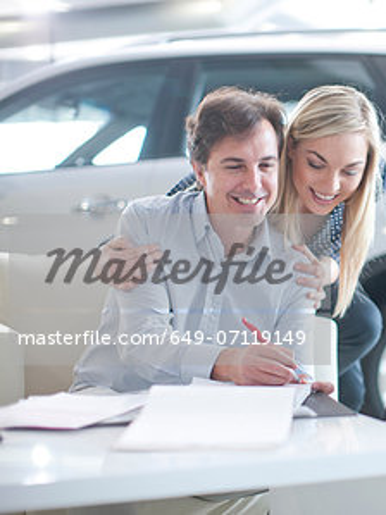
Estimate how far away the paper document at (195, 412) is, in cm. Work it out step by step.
Edges: (125, 429), (292, 425)
Actual size ≈ 21.2 cm
Size in pixels = sqrt((292 - 125)^2 + (429 - 425)^2) = 167 px
Focal length ≈ 1940 px
Distance = focal length * actual size / size in pixels = 1940 * 21.2 / 167 = 246.3 cm
